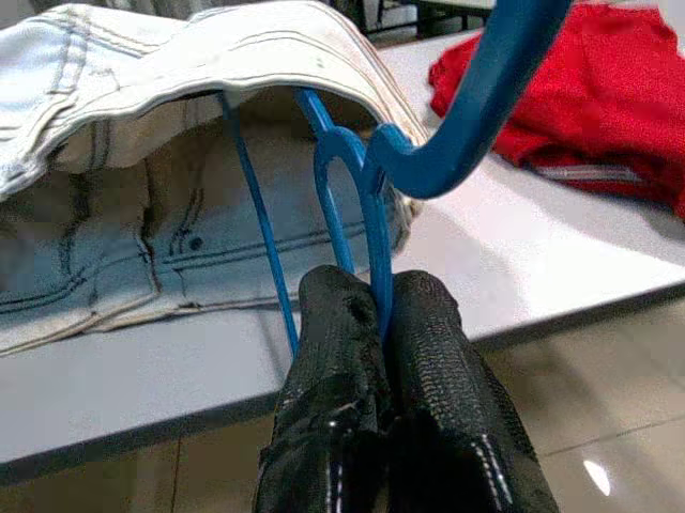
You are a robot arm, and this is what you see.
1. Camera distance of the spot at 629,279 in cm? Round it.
Approx. 22 cm
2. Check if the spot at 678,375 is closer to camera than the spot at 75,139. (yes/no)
No
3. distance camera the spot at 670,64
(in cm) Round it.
Approx. 32 cm
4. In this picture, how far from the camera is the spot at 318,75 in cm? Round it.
Approx. 16 cm
